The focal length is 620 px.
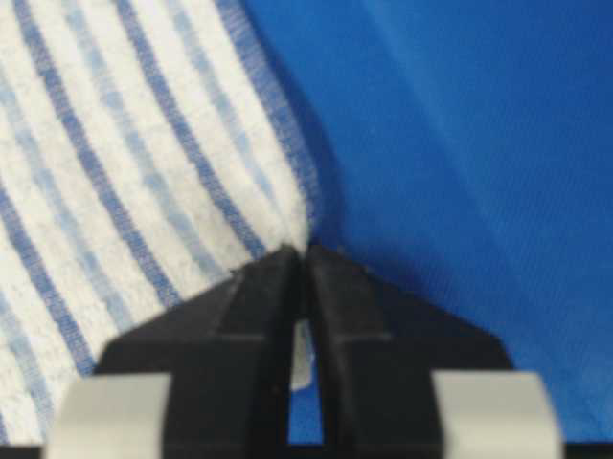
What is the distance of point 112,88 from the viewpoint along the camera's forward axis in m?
0.169

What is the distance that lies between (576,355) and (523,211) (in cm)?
4.0

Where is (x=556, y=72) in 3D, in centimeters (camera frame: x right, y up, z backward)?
(6.9, 4.5, -16.9)

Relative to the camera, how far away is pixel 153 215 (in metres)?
0.167

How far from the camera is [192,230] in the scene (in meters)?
0.168

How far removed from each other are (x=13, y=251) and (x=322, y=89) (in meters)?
0.094

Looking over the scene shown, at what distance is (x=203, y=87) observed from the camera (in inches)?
6.70

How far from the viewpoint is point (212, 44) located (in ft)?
0.562

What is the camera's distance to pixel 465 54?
170 mm

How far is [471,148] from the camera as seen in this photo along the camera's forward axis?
168 millimetres

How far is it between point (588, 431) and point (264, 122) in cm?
11.8

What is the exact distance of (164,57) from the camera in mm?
171

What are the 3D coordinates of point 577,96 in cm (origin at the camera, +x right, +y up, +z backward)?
(7.4, 3.9, -16.9)

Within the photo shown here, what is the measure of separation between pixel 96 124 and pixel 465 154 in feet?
0.329
